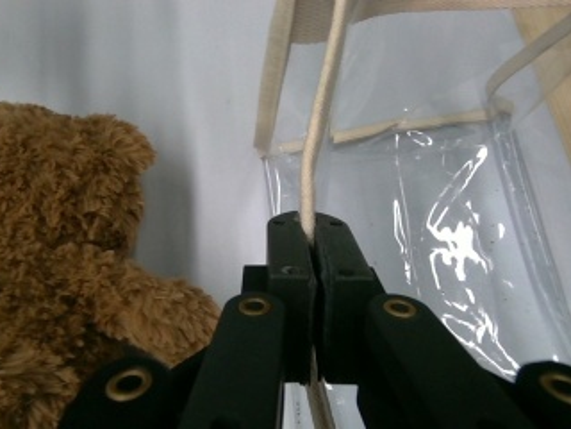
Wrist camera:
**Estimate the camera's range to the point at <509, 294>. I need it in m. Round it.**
0.28

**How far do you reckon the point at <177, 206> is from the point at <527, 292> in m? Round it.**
0.26

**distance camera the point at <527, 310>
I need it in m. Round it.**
0.28

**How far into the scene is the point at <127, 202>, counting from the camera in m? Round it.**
0.23

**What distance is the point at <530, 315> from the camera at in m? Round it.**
0.28

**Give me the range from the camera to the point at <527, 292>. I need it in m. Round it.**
0.28

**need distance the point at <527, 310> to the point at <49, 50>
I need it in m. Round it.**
0.45

